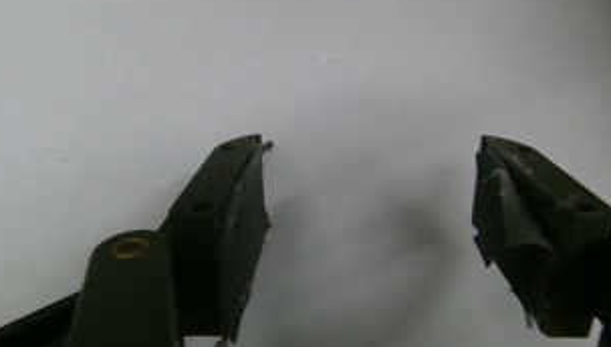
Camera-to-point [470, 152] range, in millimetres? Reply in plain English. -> 129 millimeters.
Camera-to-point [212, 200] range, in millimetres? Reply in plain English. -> 73 millimeters.
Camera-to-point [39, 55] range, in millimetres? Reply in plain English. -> 131 millimeters.
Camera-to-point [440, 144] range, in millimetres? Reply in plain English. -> 129 millimeters.
